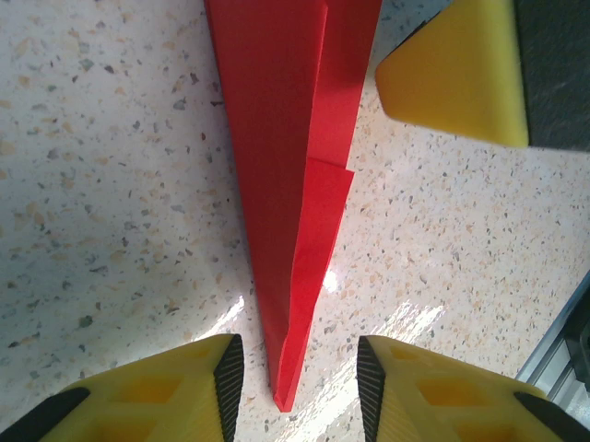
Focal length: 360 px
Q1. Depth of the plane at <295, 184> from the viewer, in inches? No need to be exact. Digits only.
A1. 4

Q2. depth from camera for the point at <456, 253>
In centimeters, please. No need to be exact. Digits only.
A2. 19

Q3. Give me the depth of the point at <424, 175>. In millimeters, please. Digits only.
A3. 169

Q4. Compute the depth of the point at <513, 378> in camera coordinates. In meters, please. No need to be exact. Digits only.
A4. 0.22

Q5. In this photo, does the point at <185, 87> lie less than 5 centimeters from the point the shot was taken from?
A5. no

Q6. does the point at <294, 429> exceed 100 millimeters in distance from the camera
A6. yes

